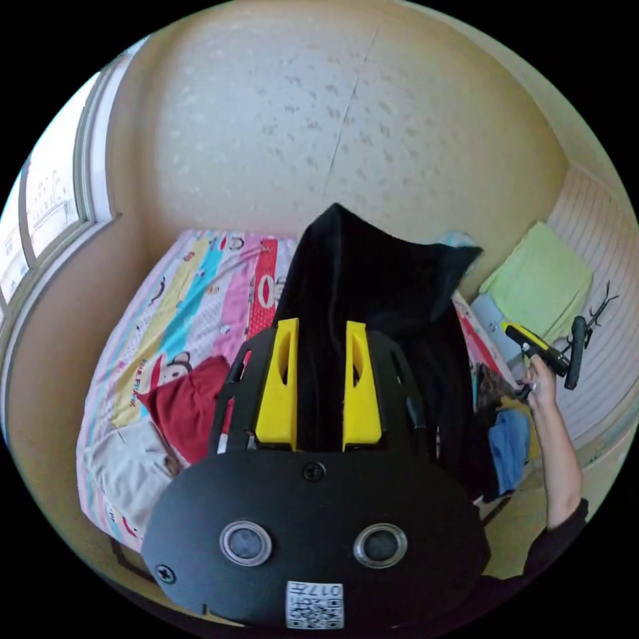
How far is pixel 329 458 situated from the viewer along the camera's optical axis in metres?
0.049

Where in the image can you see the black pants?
(373, 313)

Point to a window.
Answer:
(46,200)

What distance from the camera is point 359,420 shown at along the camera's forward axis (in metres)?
0.067

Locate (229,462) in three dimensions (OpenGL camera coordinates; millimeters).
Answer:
(-29, -42, -46)

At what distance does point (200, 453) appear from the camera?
28.0 cm

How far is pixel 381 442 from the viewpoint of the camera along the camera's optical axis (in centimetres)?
6.0

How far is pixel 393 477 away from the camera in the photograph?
0.043 m

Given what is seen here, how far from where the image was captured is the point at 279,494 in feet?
0.129

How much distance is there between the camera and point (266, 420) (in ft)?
0.214

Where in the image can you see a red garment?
(190,406)

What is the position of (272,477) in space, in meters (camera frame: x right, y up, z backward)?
(-0.015, -0.044, -0.043)

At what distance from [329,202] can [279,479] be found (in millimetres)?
1201

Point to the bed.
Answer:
(200,293)

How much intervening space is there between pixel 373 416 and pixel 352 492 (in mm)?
32

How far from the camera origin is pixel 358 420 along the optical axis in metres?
0.067
